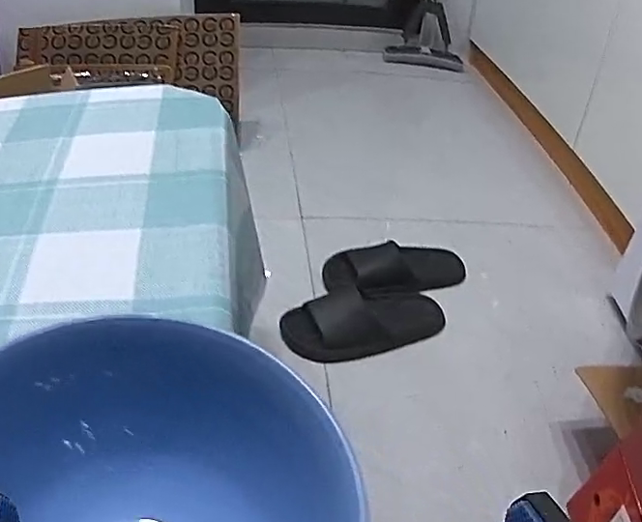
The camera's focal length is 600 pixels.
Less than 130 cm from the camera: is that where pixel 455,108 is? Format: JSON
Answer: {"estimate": false}
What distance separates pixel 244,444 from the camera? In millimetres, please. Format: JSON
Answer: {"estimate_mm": 227}
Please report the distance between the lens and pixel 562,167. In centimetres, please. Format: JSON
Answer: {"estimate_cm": 146.4}
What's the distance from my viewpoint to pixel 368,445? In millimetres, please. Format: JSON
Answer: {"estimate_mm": 806}
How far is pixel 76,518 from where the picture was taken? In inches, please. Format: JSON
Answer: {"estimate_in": 8.9}
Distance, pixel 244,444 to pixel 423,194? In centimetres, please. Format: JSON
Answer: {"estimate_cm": 114.6}
